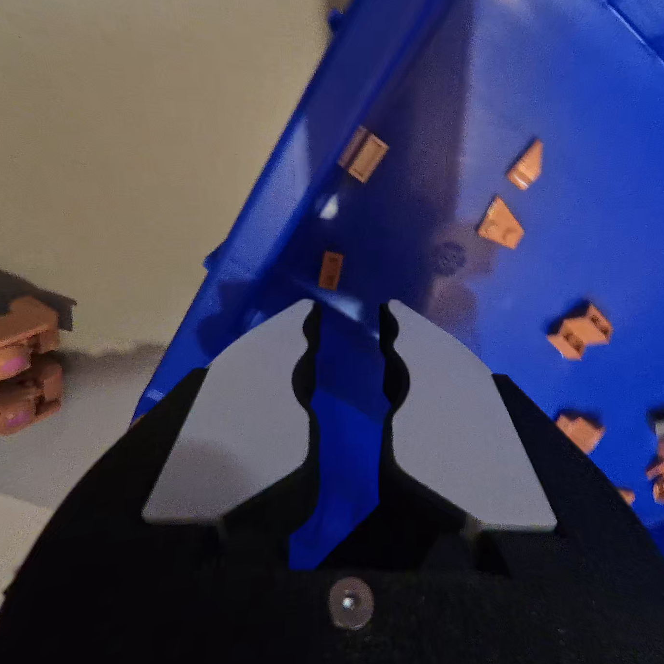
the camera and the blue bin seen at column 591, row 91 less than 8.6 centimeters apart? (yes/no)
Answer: No.
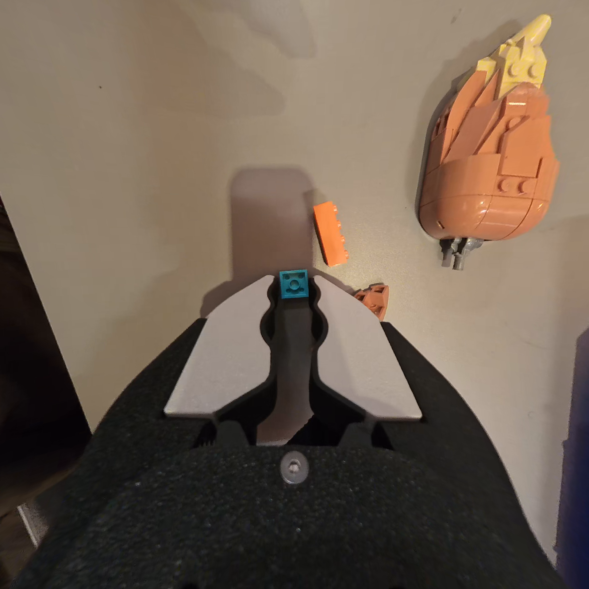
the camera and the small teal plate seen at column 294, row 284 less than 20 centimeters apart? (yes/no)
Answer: Yes.
